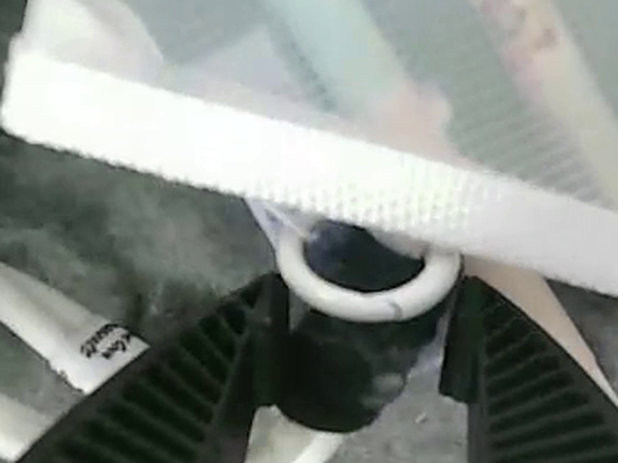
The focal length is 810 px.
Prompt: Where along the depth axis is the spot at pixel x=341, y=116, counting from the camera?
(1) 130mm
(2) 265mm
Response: (1)

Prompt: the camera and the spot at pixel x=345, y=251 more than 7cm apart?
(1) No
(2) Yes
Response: (2)

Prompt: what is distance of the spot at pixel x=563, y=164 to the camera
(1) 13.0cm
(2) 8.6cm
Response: (1)

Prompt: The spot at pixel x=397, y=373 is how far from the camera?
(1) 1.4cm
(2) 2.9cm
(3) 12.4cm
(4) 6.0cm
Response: (3)

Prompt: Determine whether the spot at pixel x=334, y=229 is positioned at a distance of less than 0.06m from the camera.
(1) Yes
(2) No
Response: (2)

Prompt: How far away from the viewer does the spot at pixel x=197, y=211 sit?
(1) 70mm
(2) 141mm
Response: (2)

